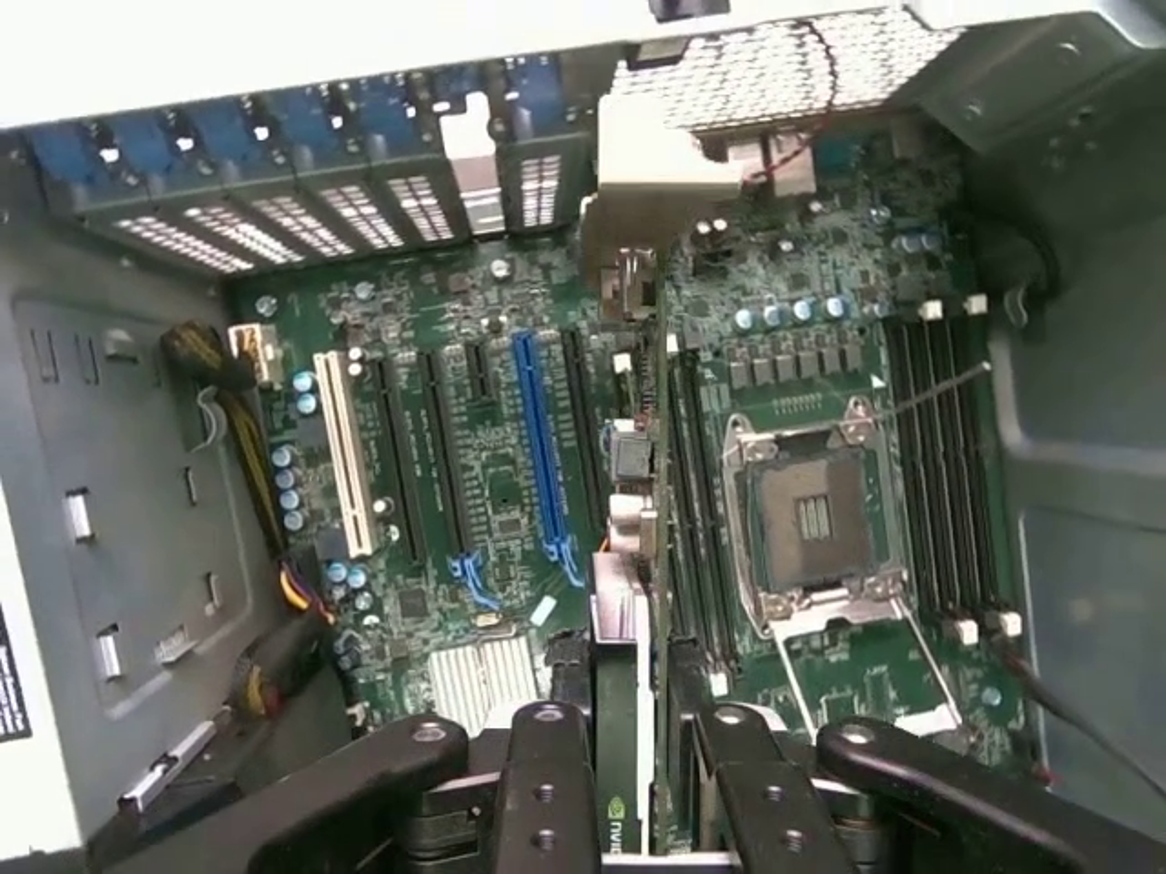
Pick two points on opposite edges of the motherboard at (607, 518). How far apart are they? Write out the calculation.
Actual size ≈ 30.7 cm
Edge pixels: (320, 576), (995, 440)
Size in the image = √((995 − 320)² + (576 − 440)²) = 689 px
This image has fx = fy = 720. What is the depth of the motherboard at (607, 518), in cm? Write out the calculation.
Distance from the camera = focal length × actual size ÷ size in the image = 720 × 30.7 ÷ 689 = 32.1 cm
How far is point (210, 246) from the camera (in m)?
0.25
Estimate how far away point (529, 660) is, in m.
0.31
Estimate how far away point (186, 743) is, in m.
0.22
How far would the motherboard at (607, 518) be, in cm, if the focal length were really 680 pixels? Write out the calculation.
Distance from the camera = focal length × actual size ÷ size in the image = 680 × 30.7 ÷ 689 = 30.3 cm
